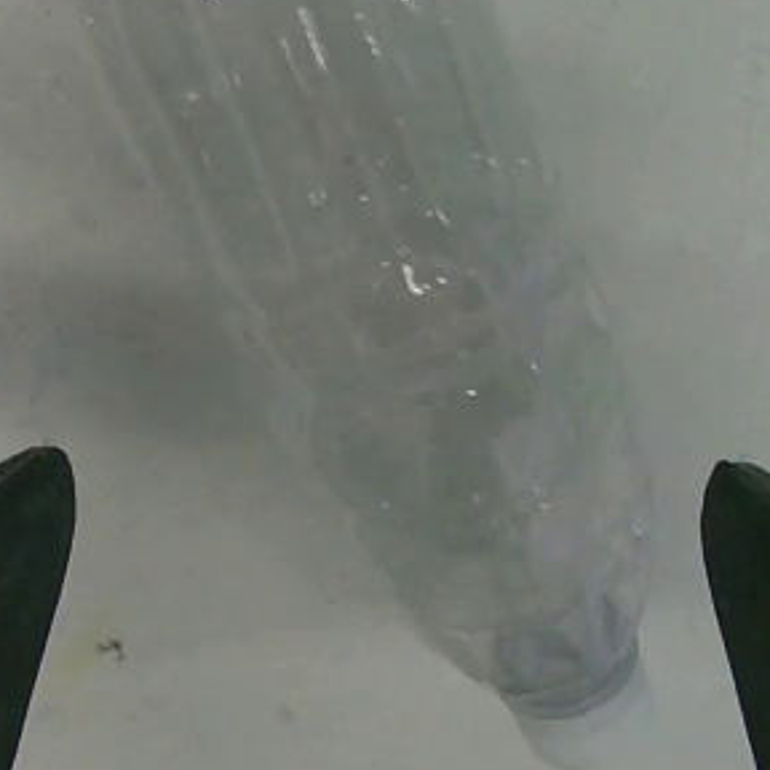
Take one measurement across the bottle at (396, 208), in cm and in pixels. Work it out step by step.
Real size ≈ 7.0 cm
Edges: (218, 301), (531, 139)
Size in pixels = √((531 − 218)² + (301 − 139)²) = 352 px
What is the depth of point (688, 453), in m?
0.26
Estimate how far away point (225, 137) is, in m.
0.19
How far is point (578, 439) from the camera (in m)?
0.24
